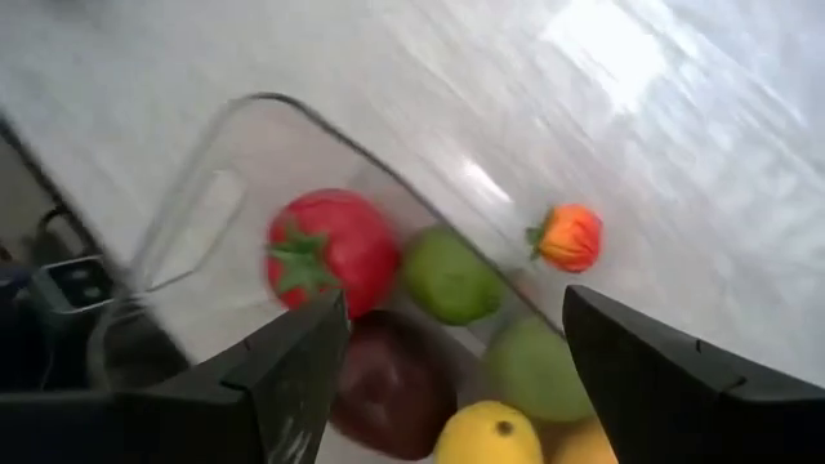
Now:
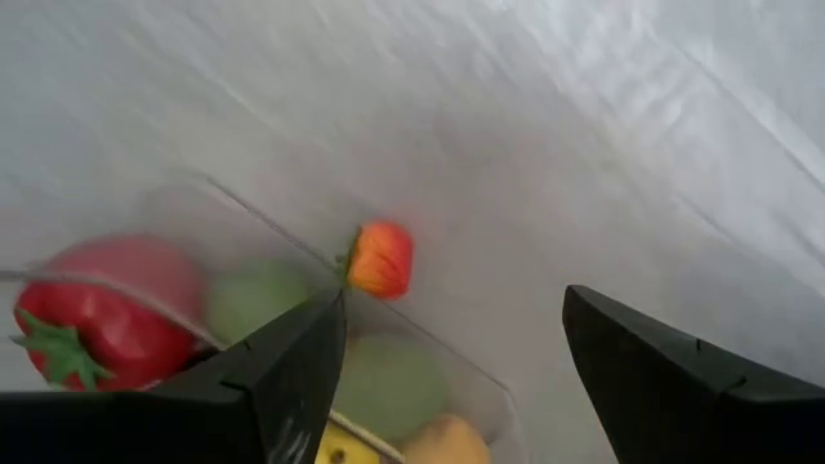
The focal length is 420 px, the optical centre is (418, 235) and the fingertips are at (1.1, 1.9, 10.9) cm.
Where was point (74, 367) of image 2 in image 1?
[301, 280]
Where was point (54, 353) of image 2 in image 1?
[289, 266]
